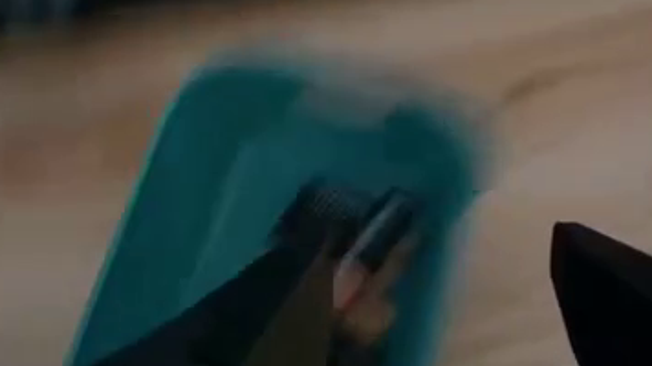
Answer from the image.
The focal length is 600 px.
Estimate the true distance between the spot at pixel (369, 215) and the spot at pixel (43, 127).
~0.136 metres
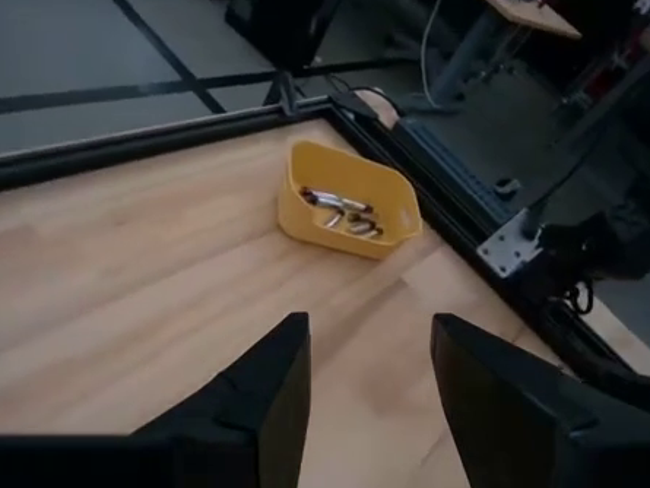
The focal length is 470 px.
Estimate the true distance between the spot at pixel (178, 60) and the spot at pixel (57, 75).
~0.537 metres
